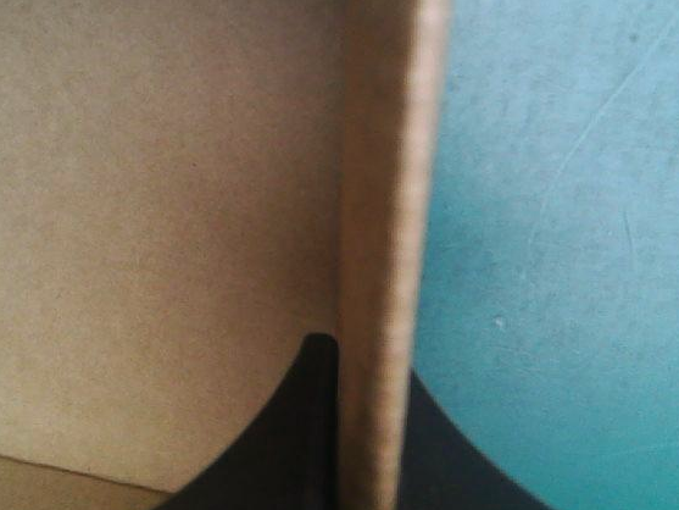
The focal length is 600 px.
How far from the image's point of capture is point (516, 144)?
0.181 metres

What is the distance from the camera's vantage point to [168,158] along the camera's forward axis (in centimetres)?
17.4

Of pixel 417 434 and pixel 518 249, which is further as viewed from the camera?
pixel 518 249

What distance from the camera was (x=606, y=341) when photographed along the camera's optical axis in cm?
19.3

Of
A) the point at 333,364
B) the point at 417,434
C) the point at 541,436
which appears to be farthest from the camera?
the point at 541,436

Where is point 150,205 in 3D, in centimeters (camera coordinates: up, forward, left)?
(1.5, 17.8, 5.6)

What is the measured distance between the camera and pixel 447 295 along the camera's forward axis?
0.193m

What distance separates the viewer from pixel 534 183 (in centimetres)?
18.3

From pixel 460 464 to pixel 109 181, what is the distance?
0.139 m

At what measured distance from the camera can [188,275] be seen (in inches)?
7.17

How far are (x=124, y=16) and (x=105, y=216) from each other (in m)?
0.058

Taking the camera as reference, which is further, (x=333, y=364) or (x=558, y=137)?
(x=558, y=137)

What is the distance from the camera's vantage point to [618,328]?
192mm

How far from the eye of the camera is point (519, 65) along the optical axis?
0.176m

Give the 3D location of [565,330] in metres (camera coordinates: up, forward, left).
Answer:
(-0.024, 0.193, -0.071)

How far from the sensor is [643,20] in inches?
6.74

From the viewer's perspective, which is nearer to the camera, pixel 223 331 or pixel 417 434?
pixel 417 434

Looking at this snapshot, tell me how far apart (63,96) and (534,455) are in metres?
0.184

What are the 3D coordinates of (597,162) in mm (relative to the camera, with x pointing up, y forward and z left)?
(28, 181, -78)

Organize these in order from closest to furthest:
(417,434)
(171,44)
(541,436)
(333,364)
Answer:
1. (417,434)
2. (333,364)
3. (171,44)
4. (541,436)

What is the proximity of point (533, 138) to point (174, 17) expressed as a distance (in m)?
0.110

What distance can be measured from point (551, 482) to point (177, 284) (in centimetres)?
13.8

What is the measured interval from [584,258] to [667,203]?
1.14 inches
